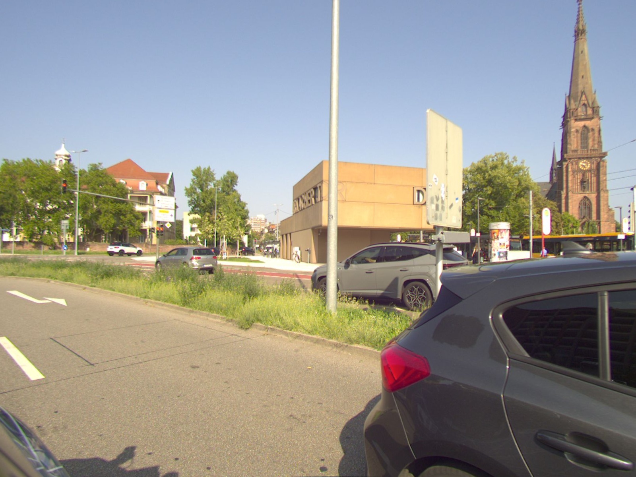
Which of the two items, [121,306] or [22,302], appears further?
[22,302]

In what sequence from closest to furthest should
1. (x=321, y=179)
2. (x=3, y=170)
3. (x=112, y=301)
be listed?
(x=112, y=301) → (x=321, y=179) → (x=3, y=170)

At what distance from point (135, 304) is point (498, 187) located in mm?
75417

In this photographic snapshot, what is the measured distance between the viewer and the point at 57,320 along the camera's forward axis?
8267 mm

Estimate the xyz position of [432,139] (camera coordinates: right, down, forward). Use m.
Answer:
(1.64, -1.37, 5.57)

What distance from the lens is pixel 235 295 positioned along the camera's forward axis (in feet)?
26.3

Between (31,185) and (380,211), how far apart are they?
8213 cm

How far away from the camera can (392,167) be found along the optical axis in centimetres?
3028

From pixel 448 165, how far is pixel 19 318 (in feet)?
29.3

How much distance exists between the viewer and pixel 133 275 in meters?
15.1

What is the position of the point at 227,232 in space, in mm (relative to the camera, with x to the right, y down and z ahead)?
(-9432, -602, 42132)

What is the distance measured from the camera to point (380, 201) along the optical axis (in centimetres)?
2992

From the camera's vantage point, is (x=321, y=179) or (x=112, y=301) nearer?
(x=112, y=301)

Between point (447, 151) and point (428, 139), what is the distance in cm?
53

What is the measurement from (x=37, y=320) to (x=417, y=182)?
26.8 m

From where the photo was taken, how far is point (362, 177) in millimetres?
29681

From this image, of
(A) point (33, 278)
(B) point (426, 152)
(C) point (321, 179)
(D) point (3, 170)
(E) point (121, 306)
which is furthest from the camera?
(D) point (3, 170)

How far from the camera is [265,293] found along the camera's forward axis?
8.41 metres

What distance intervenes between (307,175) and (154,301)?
1005 inches

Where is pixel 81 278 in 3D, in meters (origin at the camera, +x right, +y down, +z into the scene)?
(-8.26, 1.38, 14.37)

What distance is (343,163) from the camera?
29.3m

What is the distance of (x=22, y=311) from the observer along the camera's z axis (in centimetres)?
948

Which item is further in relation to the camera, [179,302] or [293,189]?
[293,189]
